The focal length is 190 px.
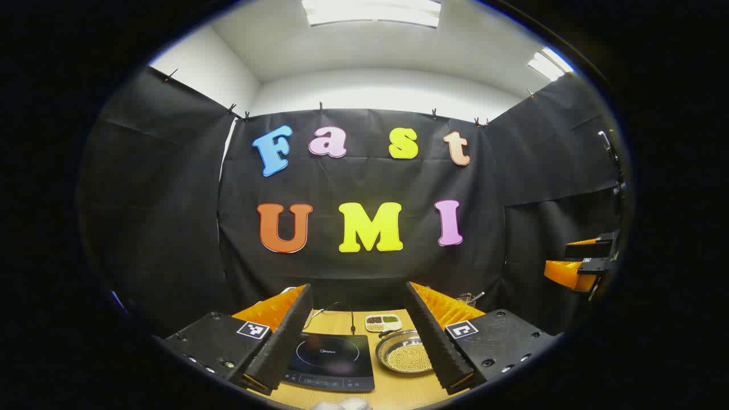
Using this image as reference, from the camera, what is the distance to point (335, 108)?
1047mm

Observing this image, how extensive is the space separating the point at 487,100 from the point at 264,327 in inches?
90.92

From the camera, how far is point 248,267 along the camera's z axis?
807mm

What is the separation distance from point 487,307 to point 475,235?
0.58 meters

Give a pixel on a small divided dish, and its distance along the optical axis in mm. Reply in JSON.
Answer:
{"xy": [383, 322], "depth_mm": 636}

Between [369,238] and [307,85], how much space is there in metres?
1.73

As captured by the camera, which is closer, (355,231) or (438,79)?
(355,231)

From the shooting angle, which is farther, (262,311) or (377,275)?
(377,275)

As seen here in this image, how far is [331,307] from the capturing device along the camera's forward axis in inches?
31.84

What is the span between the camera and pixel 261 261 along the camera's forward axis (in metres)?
0.83

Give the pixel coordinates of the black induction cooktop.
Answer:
(330, 359)

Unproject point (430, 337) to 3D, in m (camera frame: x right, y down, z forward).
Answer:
(0.038, 0.083, 0.073)

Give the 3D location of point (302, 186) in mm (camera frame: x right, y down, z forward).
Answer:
(-328, -130, 923)

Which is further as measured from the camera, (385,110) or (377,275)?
(385,110)

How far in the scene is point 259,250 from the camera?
83.6 cm

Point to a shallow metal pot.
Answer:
[405, 356]

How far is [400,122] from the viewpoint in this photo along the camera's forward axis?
1014mm

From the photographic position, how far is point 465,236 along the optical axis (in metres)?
0.94

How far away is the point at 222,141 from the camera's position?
0.84 m

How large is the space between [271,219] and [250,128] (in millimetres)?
737
